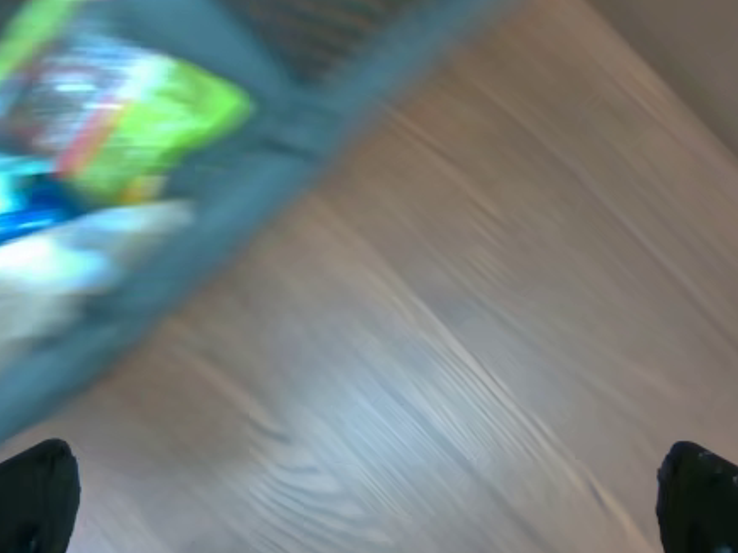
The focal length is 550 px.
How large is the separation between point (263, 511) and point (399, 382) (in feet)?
0.494

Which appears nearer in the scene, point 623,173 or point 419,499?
point 419,499

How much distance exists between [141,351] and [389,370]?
203 millimetres

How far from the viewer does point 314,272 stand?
477 millimetres

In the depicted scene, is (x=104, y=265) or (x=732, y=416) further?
(x=732, y=416)

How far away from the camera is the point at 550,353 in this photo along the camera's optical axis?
0.510 meters

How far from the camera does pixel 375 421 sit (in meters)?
0.464

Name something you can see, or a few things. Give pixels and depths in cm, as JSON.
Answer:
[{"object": "green packet", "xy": [94, 82], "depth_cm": 42.9}]

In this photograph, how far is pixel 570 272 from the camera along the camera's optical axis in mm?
531

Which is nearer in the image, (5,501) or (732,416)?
(5,501)

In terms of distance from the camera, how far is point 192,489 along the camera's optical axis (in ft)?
1.390

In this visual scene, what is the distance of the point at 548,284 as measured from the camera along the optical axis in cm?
52.3

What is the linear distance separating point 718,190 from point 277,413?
51.1 cm

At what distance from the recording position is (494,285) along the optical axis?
51.1 centimetres

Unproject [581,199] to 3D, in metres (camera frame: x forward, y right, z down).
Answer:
(0.549, 0.211, -0.077)

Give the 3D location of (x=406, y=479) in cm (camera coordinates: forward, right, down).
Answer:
(46.1, 3.1, 17.0)

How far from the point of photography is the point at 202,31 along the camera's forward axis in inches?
18.80

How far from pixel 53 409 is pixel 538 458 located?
0.403 meters
